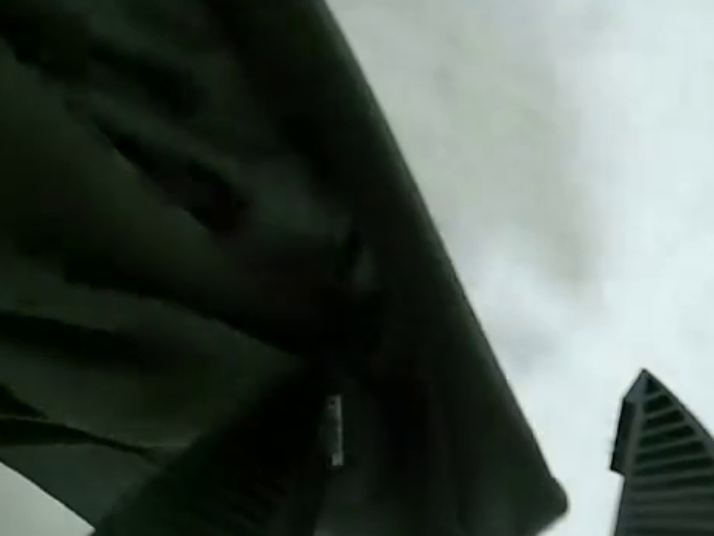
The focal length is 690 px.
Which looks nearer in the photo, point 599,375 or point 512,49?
point 512,49

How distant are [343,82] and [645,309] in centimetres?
7.0

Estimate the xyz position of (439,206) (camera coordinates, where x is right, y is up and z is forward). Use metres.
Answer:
(0.015, 0.011, 0.124)

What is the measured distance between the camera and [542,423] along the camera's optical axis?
0.145 m

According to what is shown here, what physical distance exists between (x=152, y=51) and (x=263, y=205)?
0.031 m

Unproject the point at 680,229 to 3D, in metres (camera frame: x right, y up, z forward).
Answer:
(0.057, 0.007, 0.120)

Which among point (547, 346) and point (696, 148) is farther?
point (547, 346)

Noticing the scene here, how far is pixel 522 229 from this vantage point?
12.5 cm

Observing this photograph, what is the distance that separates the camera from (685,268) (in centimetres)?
12.3

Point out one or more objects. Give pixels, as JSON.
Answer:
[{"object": "dark shirt", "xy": [123, 220]}]

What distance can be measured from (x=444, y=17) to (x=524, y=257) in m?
0.045

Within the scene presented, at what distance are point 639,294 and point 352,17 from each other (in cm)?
7.2

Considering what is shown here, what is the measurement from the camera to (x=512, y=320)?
0.134m

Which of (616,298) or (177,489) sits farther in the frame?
(616,298)

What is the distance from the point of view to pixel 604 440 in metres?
0.146

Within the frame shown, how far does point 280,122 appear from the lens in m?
0.120

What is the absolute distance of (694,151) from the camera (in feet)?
0.372

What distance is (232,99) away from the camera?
0.119 metres
